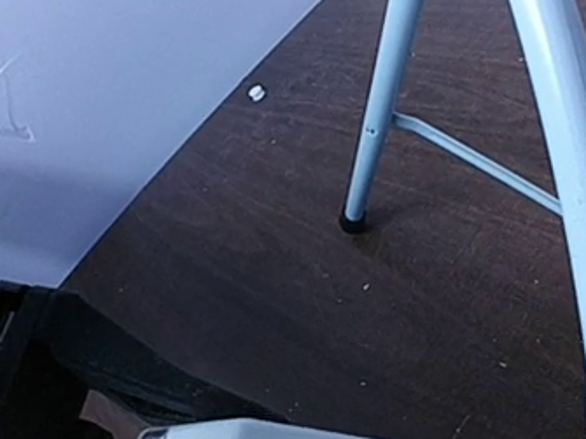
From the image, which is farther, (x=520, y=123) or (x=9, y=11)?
(x=9, y=11)

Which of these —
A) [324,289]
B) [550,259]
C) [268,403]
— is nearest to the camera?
[550,259]

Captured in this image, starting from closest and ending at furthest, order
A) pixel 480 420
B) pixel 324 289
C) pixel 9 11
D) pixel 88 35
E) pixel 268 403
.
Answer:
pixel 480 420 → pixel 268 403 → pixel 324 289 → pixel 9 11 → pixel 88 35

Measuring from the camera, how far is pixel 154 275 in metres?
0.56

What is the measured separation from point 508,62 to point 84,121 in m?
0.48

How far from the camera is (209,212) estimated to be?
1.889 feet

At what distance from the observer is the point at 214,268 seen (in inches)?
20.25

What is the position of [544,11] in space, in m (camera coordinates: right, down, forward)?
(0.059, -0.049, 0.126)

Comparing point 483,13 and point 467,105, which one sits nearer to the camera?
point 467,105

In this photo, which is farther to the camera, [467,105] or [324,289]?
[467,105]

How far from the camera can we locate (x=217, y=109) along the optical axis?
0.71m

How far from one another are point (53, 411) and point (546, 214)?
0.31 metres

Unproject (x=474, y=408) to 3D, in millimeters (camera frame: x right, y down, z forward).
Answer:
(100, 105, 308)

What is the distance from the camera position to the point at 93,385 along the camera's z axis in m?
0.17

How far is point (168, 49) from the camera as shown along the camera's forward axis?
71.2 centimetres

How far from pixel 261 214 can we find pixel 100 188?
11.09 inches

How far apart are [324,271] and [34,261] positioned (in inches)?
16.60

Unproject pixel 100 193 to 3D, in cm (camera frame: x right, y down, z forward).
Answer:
(-23.9, -3.1, 71.2)

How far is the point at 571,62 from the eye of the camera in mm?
126

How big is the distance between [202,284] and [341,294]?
14.8 centimetres

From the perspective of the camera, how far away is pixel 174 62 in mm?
720

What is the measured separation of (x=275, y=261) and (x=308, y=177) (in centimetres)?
8.8

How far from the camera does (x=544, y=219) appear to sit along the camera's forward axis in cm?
35.9
